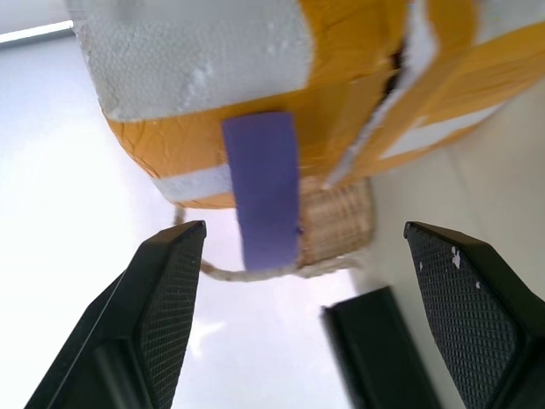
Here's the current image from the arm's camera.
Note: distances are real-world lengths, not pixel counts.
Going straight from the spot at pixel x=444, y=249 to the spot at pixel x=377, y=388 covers 41.3 cm.
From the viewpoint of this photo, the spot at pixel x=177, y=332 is 7.6 cm away.
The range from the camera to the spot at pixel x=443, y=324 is 8.4 cm.
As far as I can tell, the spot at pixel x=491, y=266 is 7.2 cm from the camera.
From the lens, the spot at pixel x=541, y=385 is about 5.8 cm away.
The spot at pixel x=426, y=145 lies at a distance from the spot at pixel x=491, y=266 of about 16.5 cm.
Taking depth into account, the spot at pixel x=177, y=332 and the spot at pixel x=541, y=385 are 6.9 cm apart.
